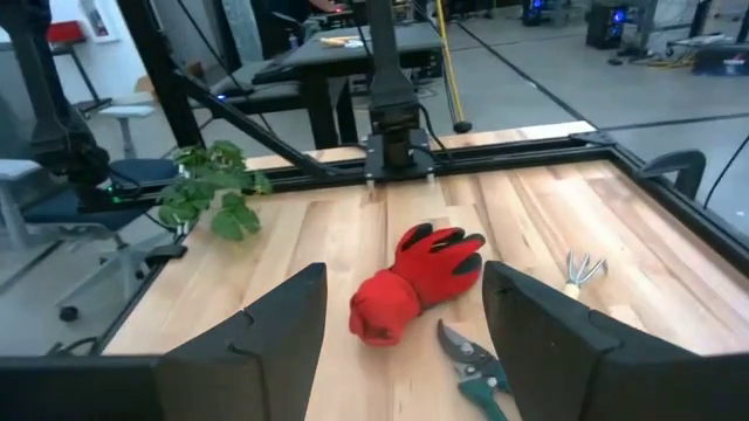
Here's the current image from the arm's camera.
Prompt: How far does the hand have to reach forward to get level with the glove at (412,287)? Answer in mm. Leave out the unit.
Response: 252

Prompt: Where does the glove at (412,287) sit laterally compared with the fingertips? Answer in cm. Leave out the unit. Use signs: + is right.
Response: +3.3

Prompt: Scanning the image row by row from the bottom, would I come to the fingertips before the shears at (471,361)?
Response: no

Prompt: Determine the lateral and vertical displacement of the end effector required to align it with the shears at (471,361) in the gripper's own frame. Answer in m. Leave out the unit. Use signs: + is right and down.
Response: +0.082, +0.198

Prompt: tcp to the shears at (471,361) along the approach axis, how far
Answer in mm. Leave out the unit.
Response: 184

